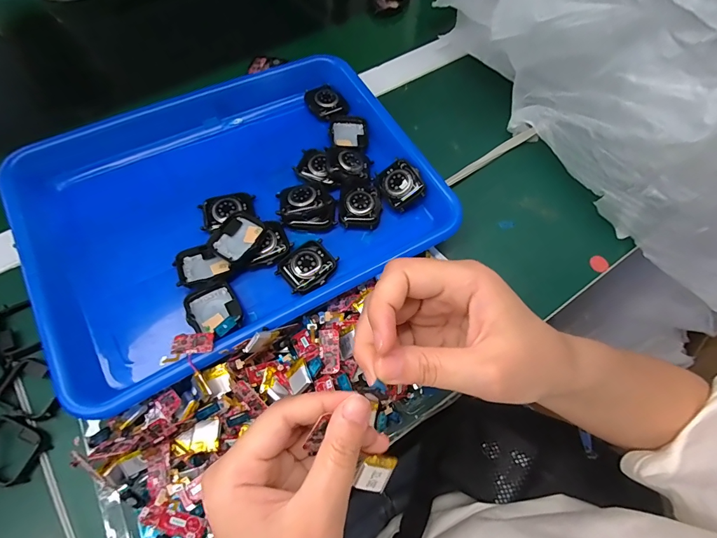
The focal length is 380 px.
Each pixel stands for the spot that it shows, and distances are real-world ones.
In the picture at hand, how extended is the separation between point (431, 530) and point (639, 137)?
391 mm

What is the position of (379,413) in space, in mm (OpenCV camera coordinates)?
(15, 105, 277)

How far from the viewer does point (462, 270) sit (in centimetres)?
18.6

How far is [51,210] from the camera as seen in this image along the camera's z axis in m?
0.304

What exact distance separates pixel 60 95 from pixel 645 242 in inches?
54.25

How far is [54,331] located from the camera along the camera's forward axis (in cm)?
26.6

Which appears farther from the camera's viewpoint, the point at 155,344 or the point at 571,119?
the point at 571,119

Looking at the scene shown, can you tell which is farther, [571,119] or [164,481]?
[571,119]

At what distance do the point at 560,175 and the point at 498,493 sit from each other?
314mm

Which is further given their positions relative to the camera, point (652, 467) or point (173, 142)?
point (173, 142)

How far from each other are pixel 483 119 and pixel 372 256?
214 millimetres

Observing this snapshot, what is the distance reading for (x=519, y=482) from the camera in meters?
0.363

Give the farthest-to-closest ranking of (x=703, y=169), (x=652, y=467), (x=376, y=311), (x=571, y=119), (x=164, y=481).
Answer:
(x=571, y=119)
(x=703, y=169)
(x=652, y=467)
(x=164, y=481)
(x=376, y=311)

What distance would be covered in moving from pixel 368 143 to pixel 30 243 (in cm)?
29.1

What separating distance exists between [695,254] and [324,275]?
327 millimetres

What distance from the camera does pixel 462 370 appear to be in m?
0.178

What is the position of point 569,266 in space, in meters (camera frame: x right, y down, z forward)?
(0.200, -0.003, 0.361)

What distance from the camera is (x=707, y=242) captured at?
0.328 meters

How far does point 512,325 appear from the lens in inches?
7.26

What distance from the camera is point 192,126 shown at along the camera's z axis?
37.1 cm

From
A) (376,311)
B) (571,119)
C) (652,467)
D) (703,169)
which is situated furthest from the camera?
(571,119)

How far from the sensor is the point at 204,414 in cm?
24.3

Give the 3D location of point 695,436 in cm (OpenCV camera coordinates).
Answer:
(23.0, 11.4, 26.0)
